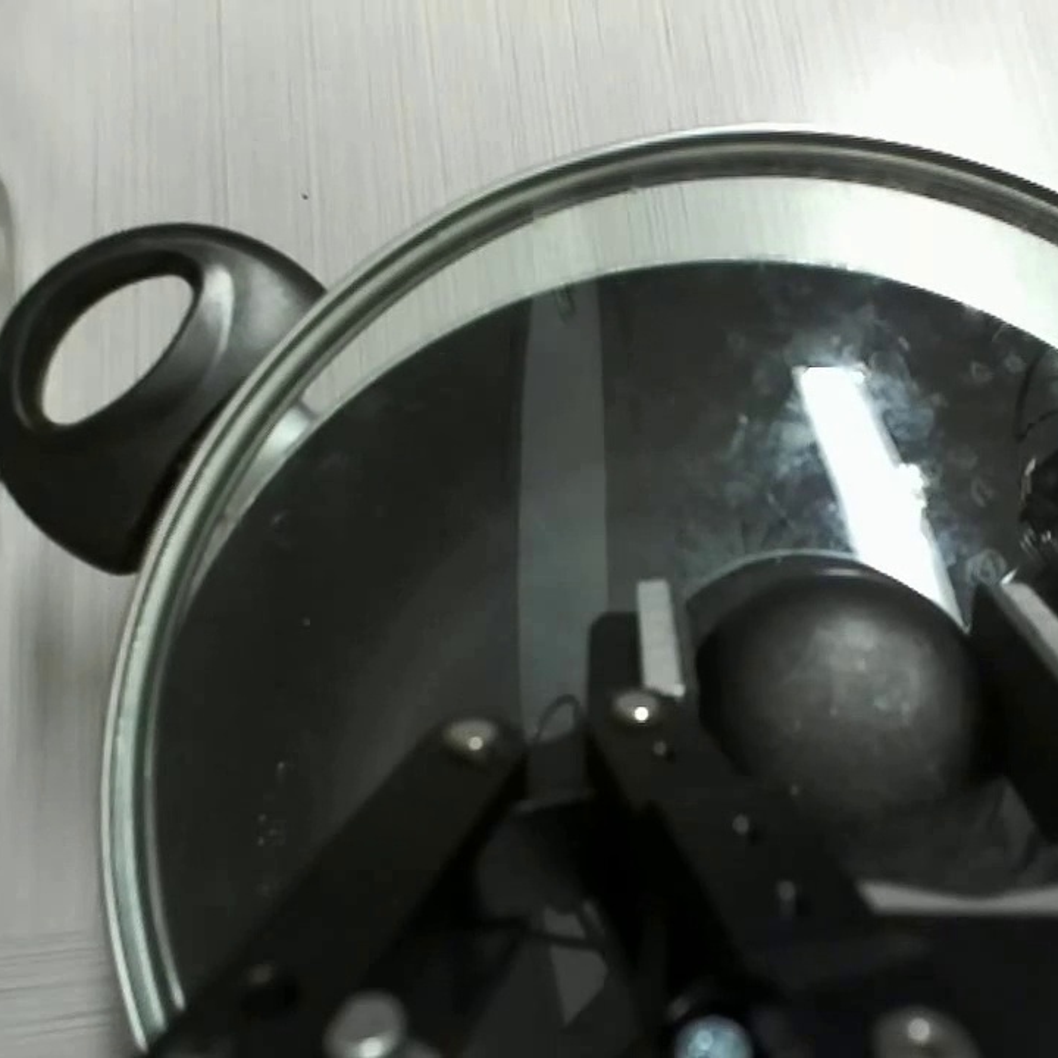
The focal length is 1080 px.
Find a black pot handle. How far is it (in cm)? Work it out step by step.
Position in the image: (88, 472)
Opposite edges: (25, 512), (215, 229)
Size in the image = √((215 - 25)² + (512 - 229)²) = 341 px
Physical size ≈ 7.7 cm
Distance from the camera = focal length · physical size / size in the image = 1080 · 7.7 / 341 = 24.4 cm
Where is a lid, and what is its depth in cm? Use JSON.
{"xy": [761, 350], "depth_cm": 22.8}
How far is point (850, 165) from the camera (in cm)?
23.5
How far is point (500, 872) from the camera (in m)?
0.112
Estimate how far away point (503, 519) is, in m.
0.221
